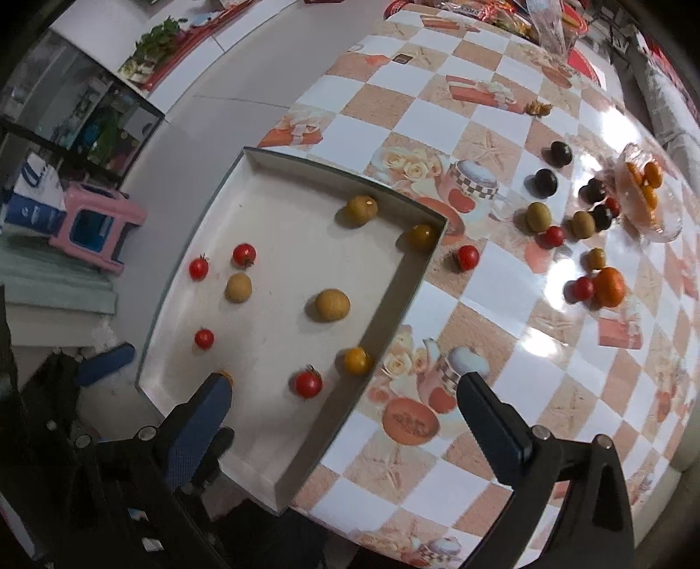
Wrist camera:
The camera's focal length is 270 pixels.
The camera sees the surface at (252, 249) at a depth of 0.23 m.
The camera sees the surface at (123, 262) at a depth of 1.04 m.
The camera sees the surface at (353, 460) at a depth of 0.21 m.
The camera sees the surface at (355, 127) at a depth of 0.25 m.
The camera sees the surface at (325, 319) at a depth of 0.21 m.
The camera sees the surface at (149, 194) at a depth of 1.04 m.
